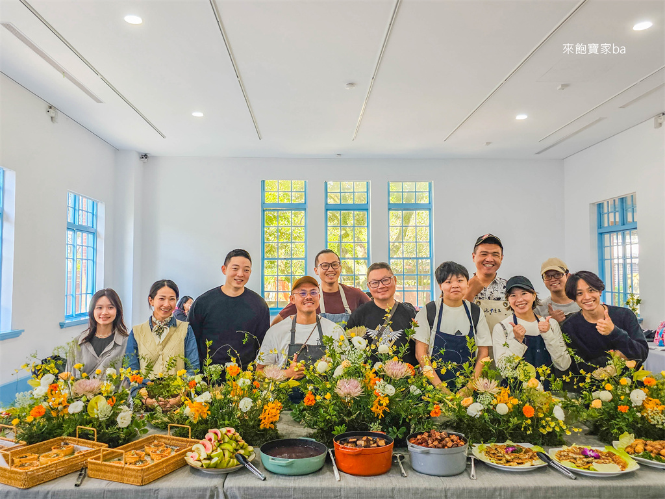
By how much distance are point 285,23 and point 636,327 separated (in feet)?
10.7

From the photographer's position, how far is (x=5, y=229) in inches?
198

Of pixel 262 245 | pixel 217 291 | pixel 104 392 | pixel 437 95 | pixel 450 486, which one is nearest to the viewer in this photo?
pixel 450 486

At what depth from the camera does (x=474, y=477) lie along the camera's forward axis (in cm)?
179

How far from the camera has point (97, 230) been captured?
7457 millimetres

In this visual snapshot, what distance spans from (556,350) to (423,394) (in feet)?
3.34

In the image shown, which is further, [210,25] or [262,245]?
[262,245]

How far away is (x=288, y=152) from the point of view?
7938 millimetres

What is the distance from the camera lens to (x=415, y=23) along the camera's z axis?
155 inches

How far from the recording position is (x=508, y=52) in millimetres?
4422

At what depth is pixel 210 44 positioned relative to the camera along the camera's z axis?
14.0 feet

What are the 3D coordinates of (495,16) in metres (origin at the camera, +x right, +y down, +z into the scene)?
(1.25, -1.79, 3.82)

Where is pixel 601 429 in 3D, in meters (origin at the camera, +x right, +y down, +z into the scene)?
(1.16, 0.78, 2.15)

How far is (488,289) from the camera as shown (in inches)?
138

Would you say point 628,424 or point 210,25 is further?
point 210,25

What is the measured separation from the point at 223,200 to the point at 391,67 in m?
4.33

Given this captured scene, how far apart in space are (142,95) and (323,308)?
326cm

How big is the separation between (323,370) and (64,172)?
5.41 m

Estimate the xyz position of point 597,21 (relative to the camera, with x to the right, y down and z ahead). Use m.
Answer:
(2.07, -1.78, 3.89)

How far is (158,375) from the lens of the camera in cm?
219

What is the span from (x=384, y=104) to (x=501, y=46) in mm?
1644

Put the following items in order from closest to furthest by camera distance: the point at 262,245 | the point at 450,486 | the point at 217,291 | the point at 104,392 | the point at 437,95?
the point at 450,486 → the point at 104,392 → the point at 217,291 → the point at 437,95 → the point at 262,245

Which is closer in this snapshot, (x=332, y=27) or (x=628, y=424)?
(x=628, y=424)
